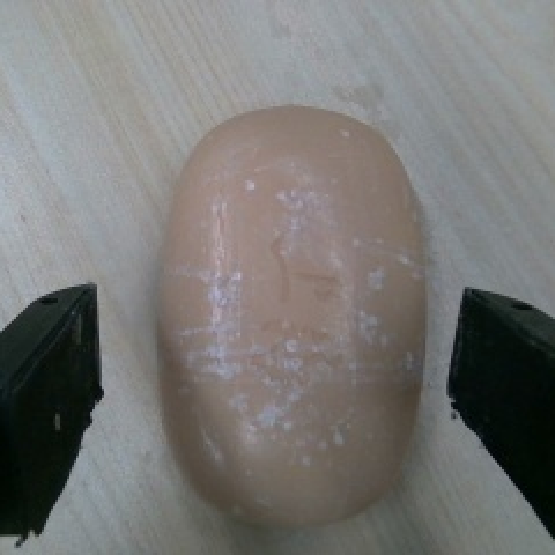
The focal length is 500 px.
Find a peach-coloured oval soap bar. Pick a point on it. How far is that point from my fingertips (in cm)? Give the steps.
Where the fingertips would meet: pixel (265, 306), depth ≈ 11.2 cm
Peach-coloured oval soap bar: pixel (292, 278), depth ≈ 10.3 cm
Forward = object depth − fingertip depth = 10.3 − 11.2 = -0.9 cm
Right of the fingertips ≈ 0.5 cm
Down from the fingertips ≈ -0.6 cm
Straight-line distance = √(forward² + right² + down²) = √((-0.9)² + 0.5² + (-0.6)²) = 1.2 cm
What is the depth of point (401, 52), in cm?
13.1
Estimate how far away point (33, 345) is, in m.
0.071
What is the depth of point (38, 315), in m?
0.080
